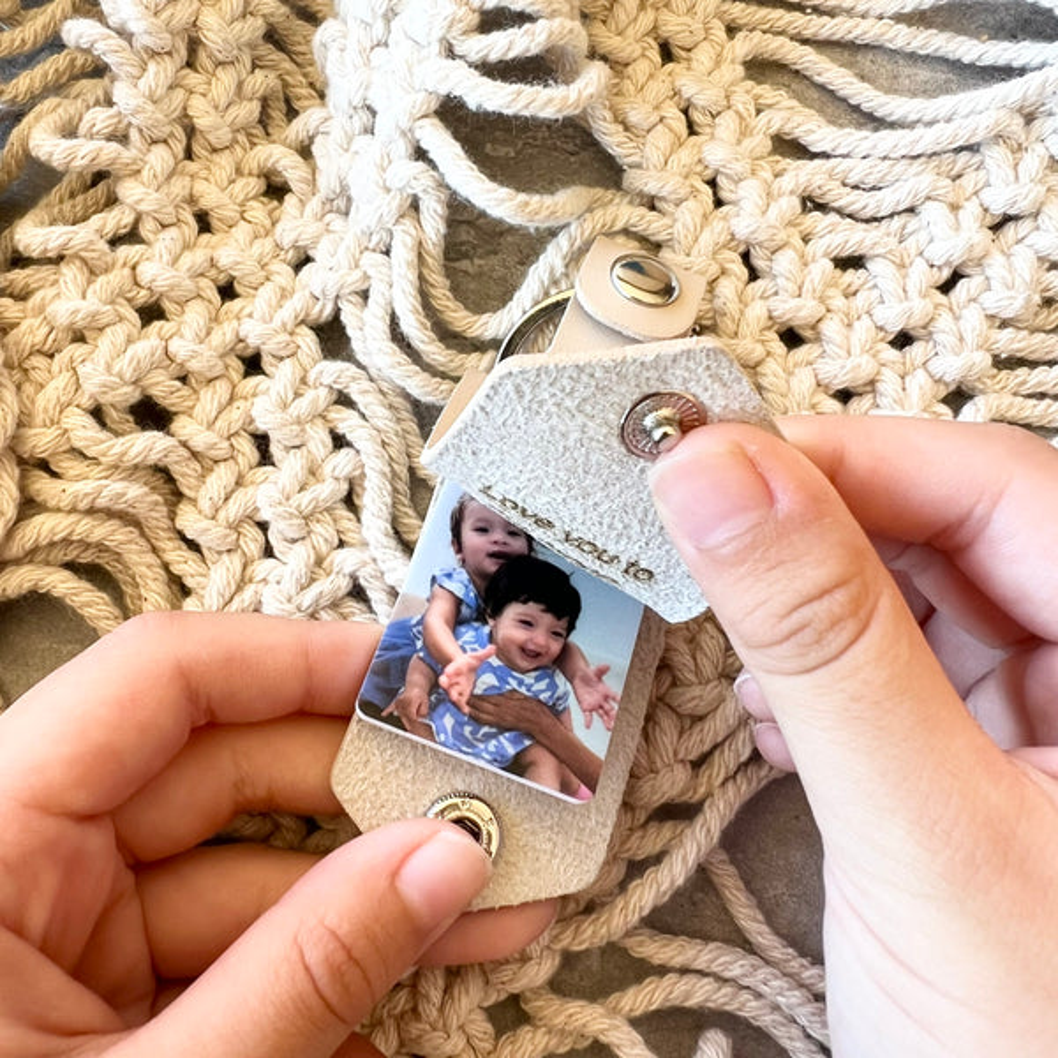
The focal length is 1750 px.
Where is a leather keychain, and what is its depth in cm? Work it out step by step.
Pixel: (543, 577)
Endpoints: (475, 905), (644, 254)
Apparent size = sqrt((644 - 475)**2 + (905 - 254)**2) = 673 px
Actual size ~ 8.9 cm
Distance from the camera = focal length * actual size / apparent size = 1750 * 8.9 / 673 = 23.1 cm
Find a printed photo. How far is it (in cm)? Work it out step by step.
Pixel: (505, 651)
Endpoints: (424, 528), (593, 792)
Apparent size = sqrt((593 - 424)**2 + (792 - 528)**2) = 313 px
Actual size ~ 4.2 cm
Distance from the camera = focal length * actual size / apparent size = 1750 * 4.2 / 313 = 23.5 cm
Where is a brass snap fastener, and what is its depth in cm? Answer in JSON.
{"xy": [660, 422], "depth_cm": 20.2}
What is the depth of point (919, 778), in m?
0.202
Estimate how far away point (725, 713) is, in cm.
25.3
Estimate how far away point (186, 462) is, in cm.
25.4
